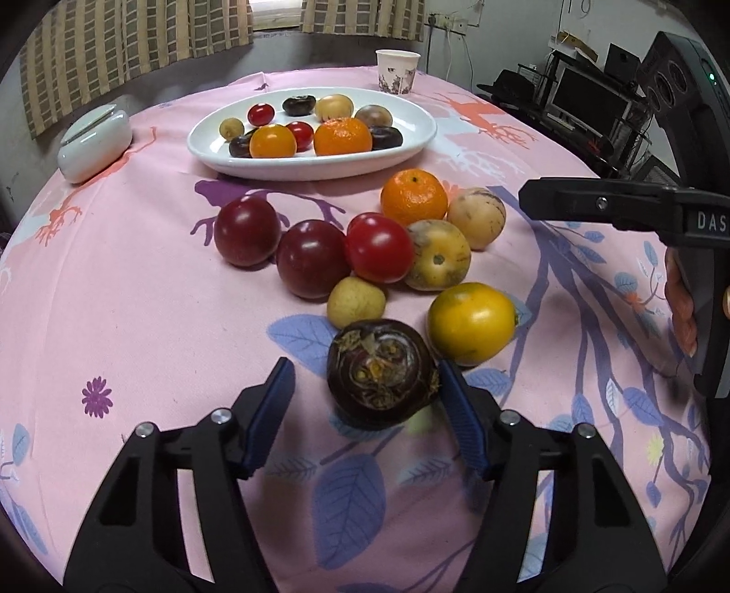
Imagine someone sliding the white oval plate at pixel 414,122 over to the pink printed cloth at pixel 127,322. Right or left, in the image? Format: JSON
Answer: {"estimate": "left"}
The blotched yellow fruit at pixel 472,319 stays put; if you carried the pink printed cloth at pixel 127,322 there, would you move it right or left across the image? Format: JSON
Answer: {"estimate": "right"}
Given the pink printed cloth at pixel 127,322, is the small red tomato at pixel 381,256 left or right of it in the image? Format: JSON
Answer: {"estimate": "right"}
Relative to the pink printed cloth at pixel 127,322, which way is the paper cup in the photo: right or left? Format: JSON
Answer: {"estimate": "right"}
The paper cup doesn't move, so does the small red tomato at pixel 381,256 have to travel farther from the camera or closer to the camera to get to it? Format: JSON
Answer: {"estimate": "farther"}
